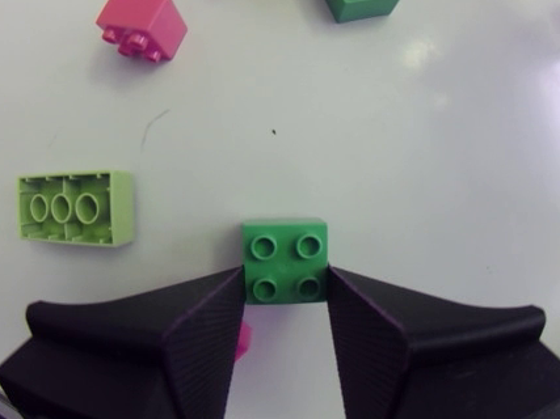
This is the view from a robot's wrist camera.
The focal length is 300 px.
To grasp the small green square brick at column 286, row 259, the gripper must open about 1.2 inches.
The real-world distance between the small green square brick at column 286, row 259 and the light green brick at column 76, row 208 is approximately 3.6 inches.
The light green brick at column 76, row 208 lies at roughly 4.1 inches from the camera.
